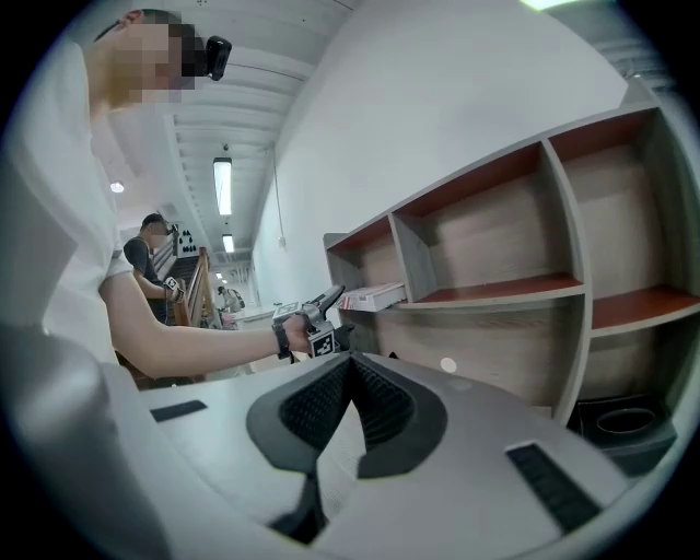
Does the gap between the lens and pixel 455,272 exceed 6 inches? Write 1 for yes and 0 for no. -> 1
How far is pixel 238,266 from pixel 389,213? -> 4687 millimetres
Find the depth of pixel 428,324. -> 460 millimetres
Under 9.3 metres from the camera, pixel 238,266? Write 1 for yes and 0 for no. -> 1
